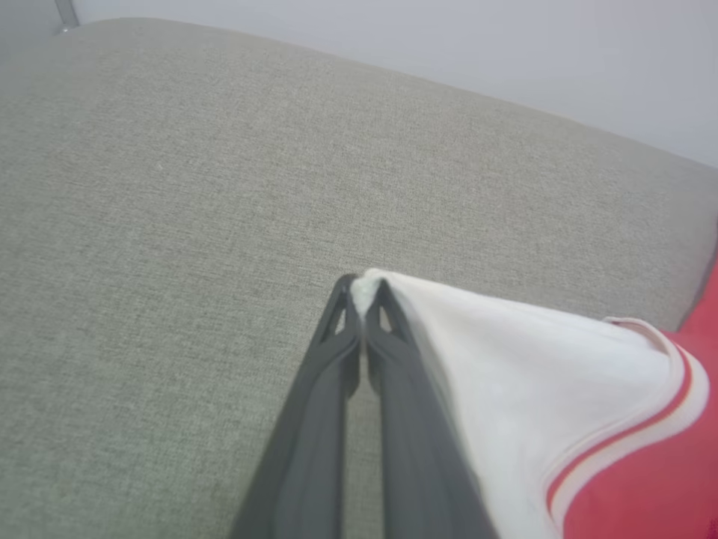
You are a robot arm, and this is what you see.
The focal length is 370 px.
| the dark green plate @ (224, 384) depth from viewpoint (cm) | No dark green plate visible. |
